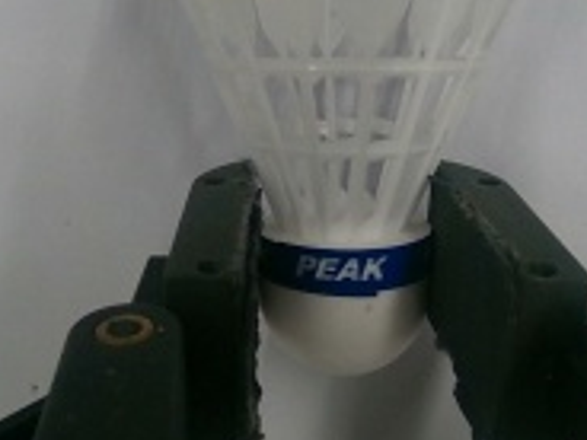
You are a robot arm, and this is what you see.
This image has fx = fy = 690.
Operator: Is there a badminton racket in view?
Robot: No, there is no racket in view.
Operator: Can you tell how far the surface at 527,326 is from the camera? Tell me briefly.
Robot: Somewhere near 7.1 centimeters.
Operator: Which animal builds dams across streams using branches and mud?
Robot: Beavers build dams from branches and mud.
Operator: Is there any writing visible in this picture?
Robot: Yes, on the blue band.
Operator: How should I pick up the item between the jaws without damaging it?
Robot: Hold it gently by its rounded base.
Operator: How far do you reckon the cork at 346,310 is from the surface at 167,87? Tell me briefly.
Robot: Straight line: 6.9 centimeters.
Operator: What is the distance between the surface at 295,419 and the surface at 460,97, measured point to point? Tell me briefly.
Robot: ~7.2 centimeters
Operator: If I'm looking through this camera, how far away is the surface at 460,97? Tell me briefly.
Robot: About 8.2 centimeters.
